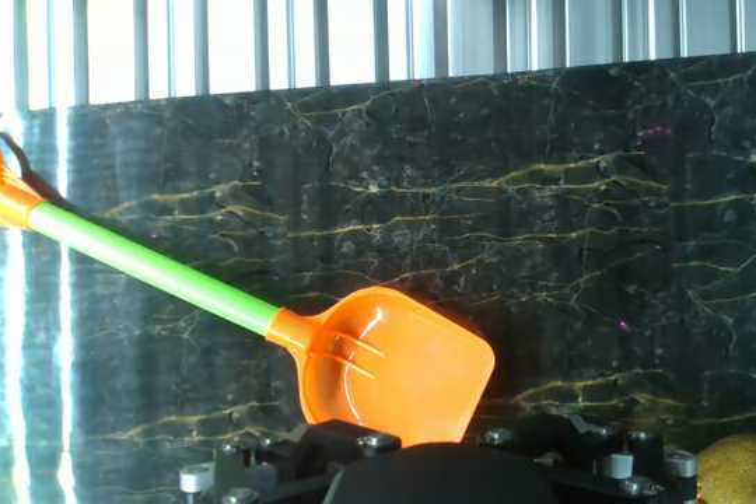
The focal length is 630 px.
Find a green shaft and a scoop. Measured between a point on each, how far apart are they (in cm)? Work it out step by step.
Green shaft: pixel (56, 223), depth ≈ 40.3 cm
Scoop: pixel (395, 368), depth ≈ 42.2 cm
Gap across the image ≈ 23.4 cm
Depth gap = 42.2 - 40.3 = 1.9 cm
Distance = sqrt(gap across the image^2 + depth gap^2) = sqrt(23.4^2 + 1.9^2) = 23.5 cm
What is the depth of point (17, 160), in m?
0.422
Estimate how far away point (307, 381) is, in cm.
40.4
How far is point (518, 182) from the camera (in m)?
0.428
